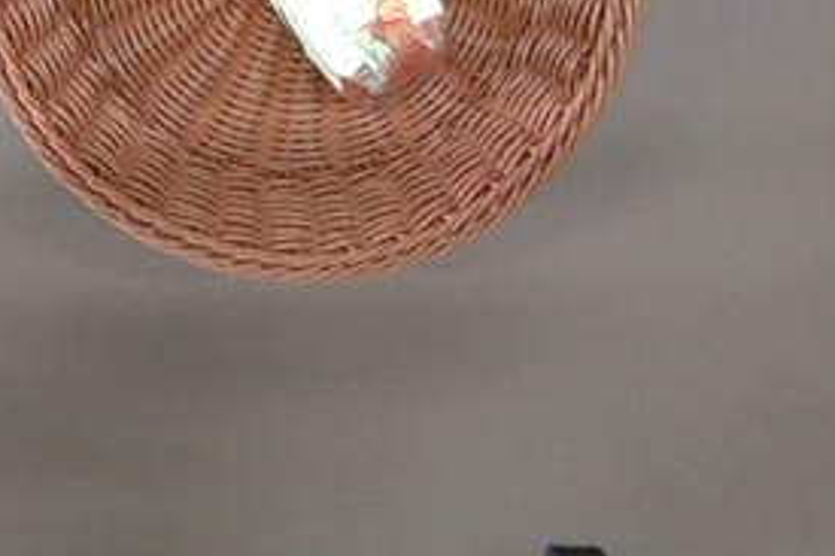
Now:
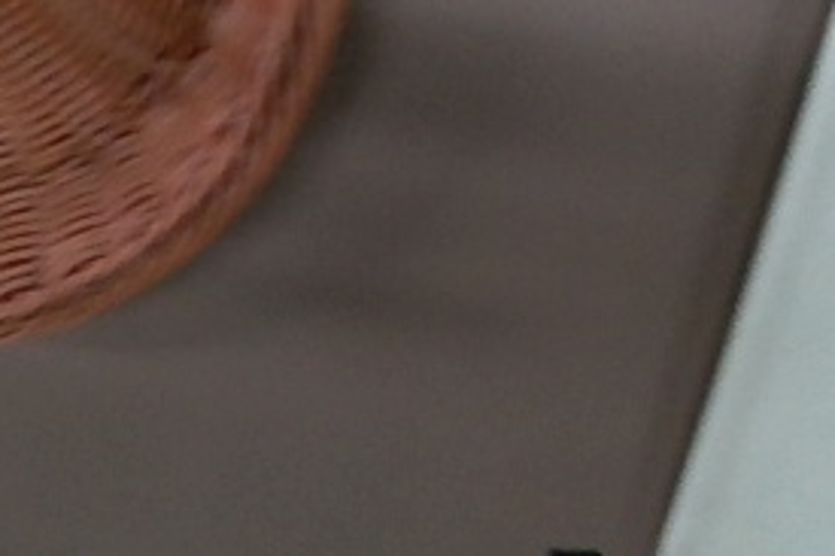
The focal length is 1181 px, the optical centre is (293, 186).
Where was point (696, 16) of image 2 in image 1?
out of view
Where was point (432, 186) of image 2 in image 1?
[689, 96]
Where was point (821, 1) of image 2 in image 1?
out of view
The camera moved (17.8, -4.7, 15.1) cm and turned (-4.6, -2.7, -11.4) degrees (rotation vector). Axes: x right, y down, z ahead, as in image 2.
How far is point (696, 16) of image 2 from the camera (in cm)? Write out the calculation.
In image 1: out of view, so can't triangulate
Depth by eye ≈ 37.2 cm
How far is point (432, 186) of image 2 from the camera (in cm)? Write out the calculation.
In image 1: (689, 96)
Lens distortion: small
Corrected for the turn = (689, 96) rotated by (4.6, 2.7, 11.4) degrees = (774, 86)
Parallax in x = 774 - 432 = 342 px
Pixels from centre = 774 - 293 = 481 px
Depth = (focal length * move right - pixels from centre * move ahead) / parallax = (1181 * 17.8 - 481 * 15.1) / 342 = (21021.8 - 7263.1) / 342 = 13758.7 / 342 = 40.2 cm
